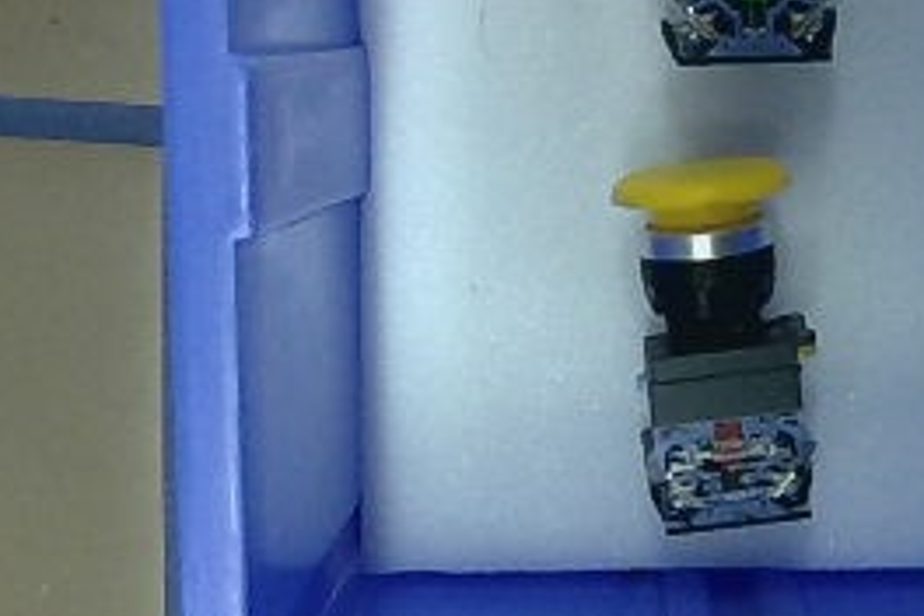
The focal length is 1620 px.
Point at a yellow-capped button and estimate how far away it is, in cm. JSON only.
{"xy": [705, 194], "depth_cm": 33.9}
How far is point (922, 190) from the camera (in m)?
0.367
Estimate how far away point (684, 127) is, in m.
0.365
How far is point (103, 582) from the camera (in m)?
0.414
